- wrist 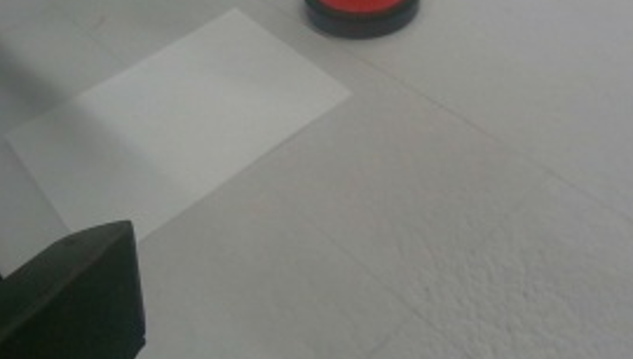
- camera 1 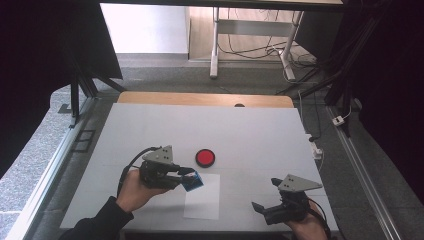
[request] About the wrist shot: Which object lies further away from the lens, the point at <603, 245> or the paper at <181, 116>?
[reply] paper at <181, 116>
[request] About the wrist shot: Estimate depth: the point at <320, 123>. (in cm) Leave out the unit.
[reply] 25.5
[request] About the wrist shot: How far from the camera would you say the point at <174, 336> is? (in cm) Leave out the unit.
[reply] 19.5
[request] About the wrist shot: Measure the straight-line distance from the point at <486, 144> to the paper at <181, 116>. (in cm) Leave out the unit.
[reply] 15.2
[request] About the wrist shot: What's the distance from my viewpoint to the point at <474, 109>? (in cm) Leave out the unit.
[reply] 25.1
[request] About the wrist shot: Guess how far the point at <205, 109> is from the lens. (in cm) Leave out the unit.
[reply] 26.9
